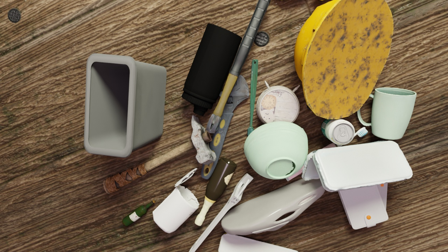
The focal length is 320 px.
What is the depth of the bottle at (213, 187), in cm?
80.5
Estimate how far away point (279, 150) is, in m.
0.688
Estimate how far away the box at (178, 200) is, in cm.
79.9
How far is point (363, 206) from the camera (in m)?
0.752
